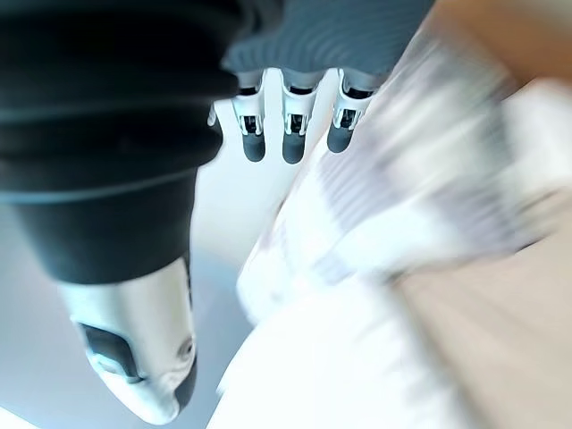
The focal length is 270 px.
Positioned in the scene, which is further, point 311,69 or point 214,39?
point 311,69

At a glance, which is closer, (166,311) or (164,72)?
(164,72)

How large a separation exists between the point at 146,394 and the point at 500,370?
0.506 ft

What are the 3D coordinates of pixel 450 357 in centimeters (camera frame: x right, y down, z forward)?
(9.4, 7.3, 14.7)

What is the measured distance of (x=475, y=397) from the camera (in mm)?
127

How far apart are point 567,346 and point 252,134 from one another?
7.82 inches

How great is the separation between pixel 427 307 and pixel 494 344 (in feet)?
0.137

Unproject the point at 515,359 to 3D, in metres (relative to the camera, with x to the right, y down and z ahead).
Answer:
(0.113, 0.064, 0.127)

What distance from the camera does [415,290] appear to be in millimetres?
194

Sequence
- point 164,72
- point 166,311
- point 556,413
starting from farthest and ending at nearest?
point 556,413
point 166,311
point 164,72

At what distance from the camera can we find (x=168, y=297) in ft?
0.226

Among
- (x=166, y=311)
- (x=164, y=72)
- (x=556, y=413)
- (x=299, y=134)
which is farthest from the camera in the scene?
(x=299, y=134)

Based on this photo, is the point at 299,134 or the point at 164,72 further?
the point at 299,134

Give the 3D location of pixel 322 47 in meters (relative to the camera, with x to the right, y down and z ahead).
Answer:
(0.012, -0.049, 0.074)

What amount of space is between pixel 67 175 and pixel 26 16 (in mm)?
23

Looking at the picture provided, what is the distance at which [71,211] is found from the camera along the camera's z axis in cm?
5.0

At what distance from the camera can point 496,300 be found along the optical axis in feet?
0.505

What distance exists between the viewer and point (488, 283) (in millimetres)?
164

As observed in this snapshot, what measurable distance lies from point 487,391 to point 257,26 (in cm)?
17.4

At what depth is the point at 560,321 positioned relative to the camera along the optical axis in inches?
5.10

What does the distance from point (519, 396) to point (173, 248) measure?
15.4 cm

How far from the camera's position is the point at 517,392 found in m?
0.116

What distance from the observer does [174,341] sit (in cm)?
7.5
